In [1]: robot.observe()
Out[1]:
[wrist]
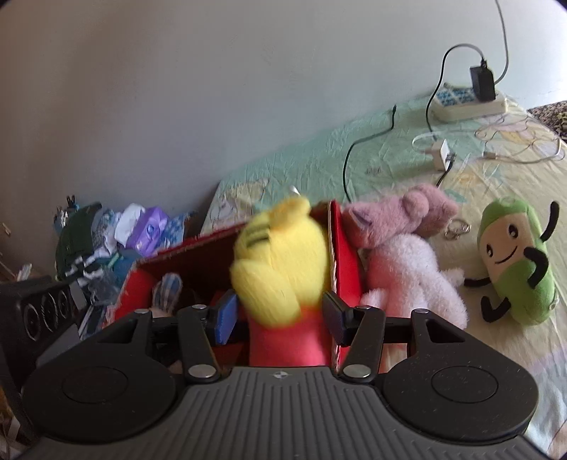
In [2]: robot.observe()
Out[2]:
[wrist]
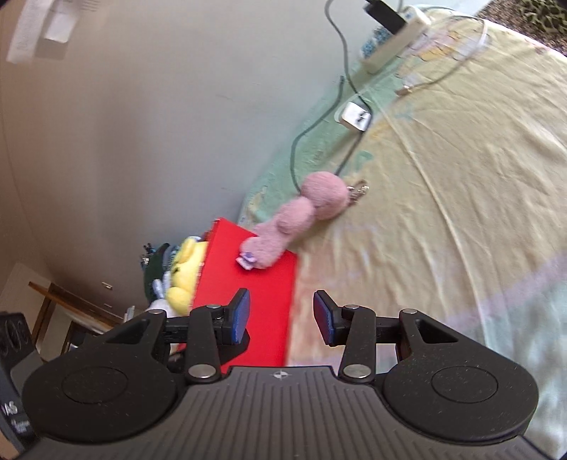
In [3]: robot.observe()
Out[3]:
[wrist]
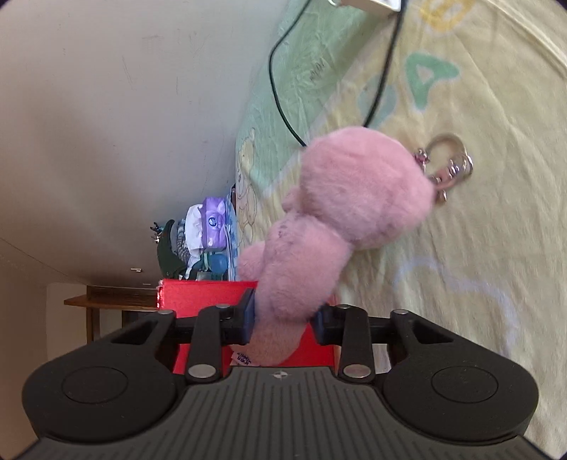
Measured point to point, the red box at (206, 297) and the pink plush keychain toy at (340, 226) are 10.7 centimeters apart.
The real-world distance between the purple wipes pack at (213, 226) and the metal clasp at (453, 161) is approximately 68.1 centimeters.
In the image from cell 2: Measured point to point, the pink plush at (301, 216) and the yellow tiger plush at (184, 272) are 15.4 centimeters apart.
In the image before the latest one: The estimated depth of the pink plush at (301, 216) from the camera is 29.9 centimeters.
